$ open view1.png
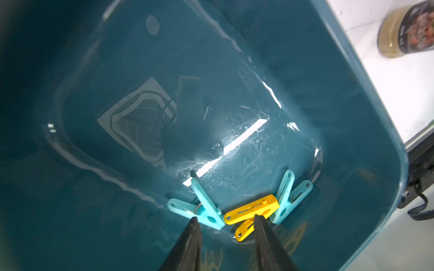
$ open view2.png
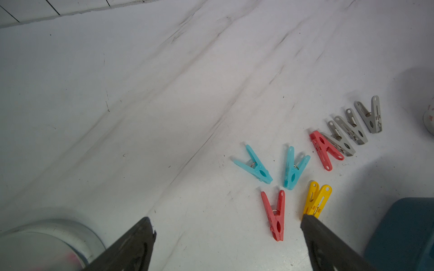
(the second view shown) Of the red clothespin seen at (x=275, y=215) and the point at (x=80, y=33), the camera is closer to the red clothespin seen at (x=275, y=215).
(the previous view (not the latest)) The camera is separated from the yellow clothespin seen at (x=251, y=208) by 6.3 inches.
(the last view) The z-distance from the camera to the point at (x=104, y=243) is 6.7 inches.
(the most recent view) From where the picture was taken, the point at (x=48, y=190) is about 7.0 inches away.
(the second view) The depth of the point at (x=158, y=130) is 8.3 inches.
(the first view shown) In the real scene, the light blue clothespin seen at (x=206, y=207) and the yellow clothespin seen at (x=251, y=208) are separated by 1.9 inches, point to point.
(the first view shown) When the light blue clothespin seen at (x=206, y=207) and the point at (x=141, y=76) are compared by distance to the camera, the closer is the point at (x=141, y=76).
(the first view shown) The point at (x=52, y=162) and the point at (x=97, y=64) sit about 2.7 inches from each other.
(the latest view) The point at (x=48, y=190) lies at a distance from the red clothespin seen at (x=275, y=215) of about 10.8 inches.
